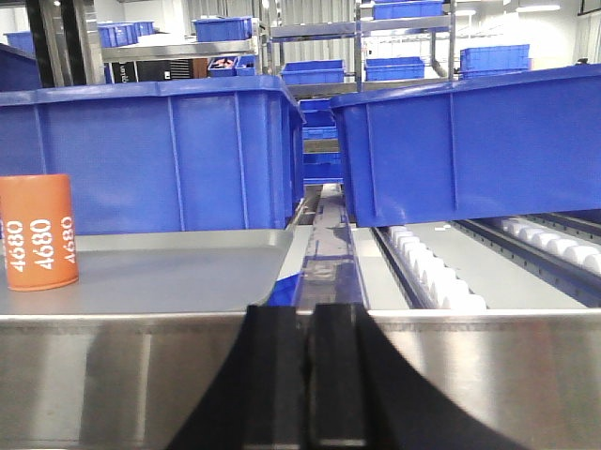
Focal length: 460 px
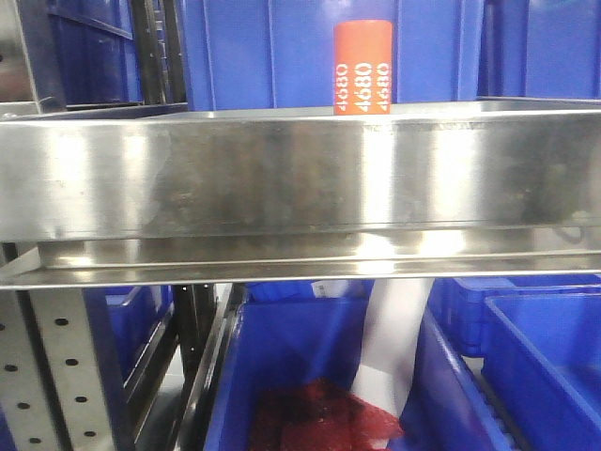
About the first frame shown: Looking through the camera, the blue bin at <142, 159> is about 18.5 inches away.
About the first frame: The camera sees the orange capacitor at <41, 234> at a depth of 12.8 inches.
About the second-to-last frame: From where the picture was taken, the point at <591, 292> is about 13.7 inches away.
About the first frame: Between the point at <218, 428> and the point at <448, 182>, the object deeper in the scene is the point at <448, 182>.
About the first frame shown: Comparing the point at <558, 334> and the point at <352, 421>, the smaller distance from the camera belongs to the point at <352, 421>.
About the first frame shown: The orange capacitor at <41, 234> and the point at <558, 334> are 12.5 inches apart.
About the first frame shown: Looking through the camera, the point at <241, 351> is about 3.7 inches away.
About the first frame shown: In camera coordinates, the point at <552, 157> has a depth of 22.1 inches.
